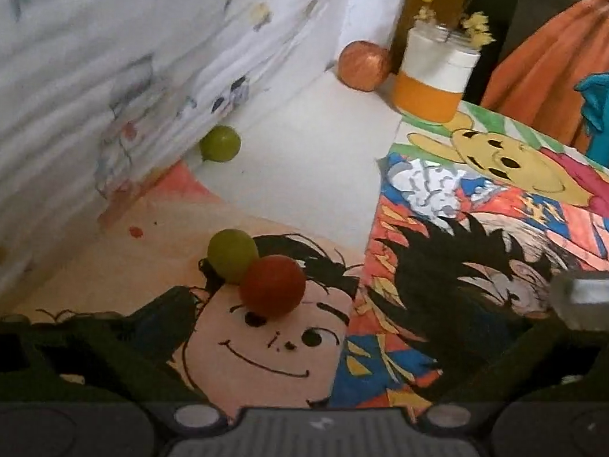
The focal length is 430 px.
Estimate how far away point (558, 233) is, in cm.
31.0
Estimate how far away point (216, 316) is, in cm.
18.6
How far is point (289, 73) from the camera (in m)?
0.41
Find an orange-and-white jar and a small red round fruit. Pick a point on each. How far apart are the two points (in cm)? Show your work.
Orange-and-white jar: at (439, 62), depth ≈ 43.2 cm
Small red round fruit: at (272, 288), depth ≈ 18.5 cm
Difference in the image plane ≈ 23.0 cm
Depth difference = 43.2 − 18.5 = 24.7 cm
Distance = √(difference in the image plane² + depth difference²) = √(23.0² + 24.7²) = 33.8 cm
